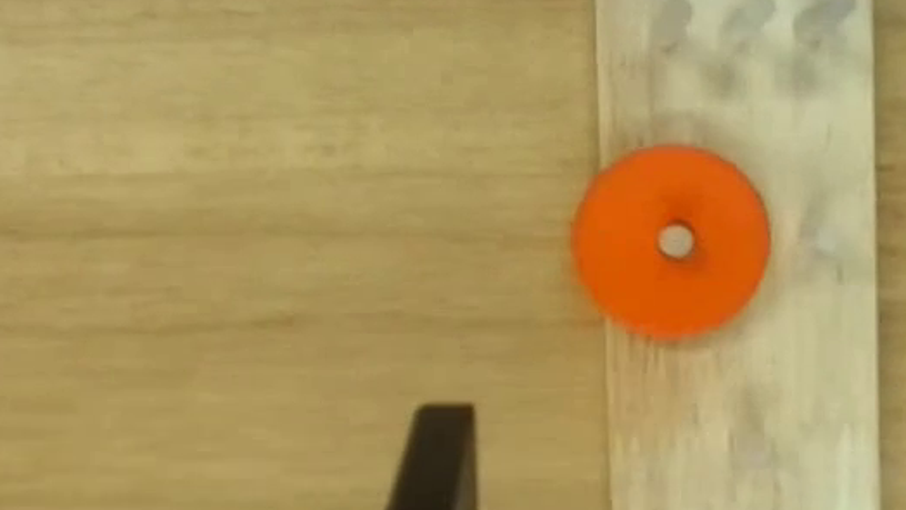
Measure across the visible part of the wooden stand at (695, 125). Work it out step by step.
Real span: about 5.5 cm
Edge pixels: (599, 127), (873, 123)
Span in pixels = sqrt((873 - 599)^2 + (127 - 123)^2) = 274 px
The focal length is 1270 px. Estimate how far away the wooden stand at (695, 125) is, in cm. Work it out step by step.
Depth = focal length * real span / span in pixels = 1270 * 5.5 / 274 = 25.5 cm
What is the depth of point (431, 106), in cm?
25.8
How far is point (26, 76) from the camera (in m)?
0.257
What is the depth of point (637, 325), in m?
0.249
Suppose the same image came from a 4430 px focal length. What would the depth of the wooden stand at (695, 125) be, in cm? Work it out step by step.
Depth = focal length * real span / span in pixels = 4430 * 5.5 / 274 = 88.9 cm
